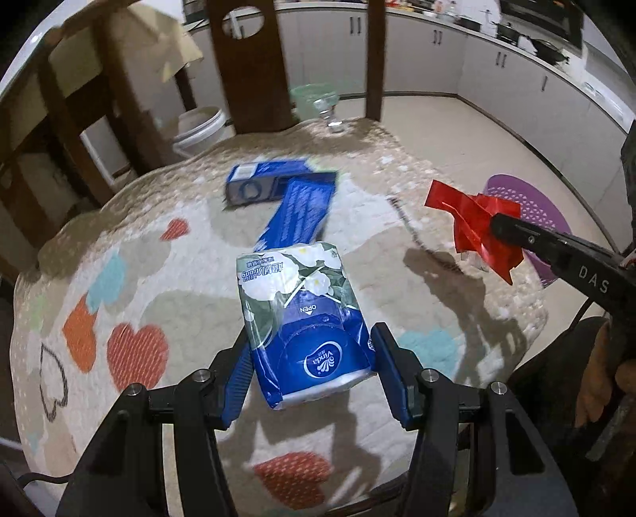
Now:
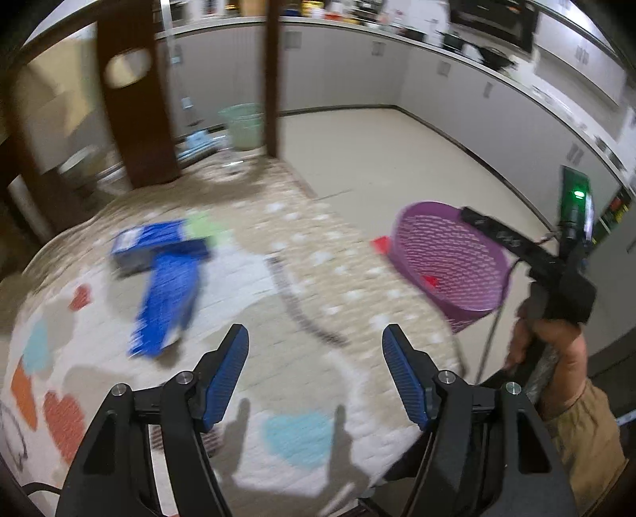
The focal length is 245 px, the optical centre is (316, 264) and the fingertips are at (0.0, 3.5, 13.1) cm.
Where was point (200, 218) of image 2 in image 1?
[315, 162]
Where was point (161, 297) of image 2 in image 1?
[296, 215]
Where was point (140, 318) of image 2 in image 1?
[264, 238]
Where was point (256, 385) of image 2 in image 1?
[390, 303]
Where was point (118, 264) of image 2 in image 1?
[227, 196]
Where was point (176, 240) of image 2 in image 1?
[305, 171]
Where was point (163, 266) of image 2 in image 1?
[296, 189]
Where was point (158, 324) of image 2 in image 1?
[292, 240]
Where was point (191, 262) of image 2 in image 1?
[326, 188]
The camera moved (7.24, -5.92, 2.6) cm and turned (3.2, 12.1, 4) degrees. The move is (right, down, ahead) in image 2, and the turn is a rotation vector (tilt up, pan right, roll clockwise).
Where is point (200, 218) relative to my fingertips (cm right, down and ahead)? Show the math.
In image 1: (315, 162)
Lens distortion: too large to triangulate
Depth ≈ 29.5 cm
Right of the camera ≈ -15.4 cm
Down from the camera ≈ -6.1 cm
From the fingertips = (right, down, depth) − fingertips = (-15.4, -6.1, 29.5) − (0.0, 3.5, 13.1) = (-15.4, -9.6, 16.4) cm
Would the fingertips close on that exact spot? no
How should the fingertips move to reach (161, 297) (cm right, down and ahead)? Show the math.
In image 1: (296, 215)
Lens distortion: too large to triangulate
Depth ≈ 19.0 cm
Right of the camera ≈ -14.2 cm
Down from the camera ≈ 3.0 cm
From the fingertips = (right, down, depth) − fingertips = (-14.2, 3.0, 19.0) − (0.0, 3.5, 13.1) = (-14.2, -0.5, 5.9) cm
Would the fingertips close on that exact spot? no
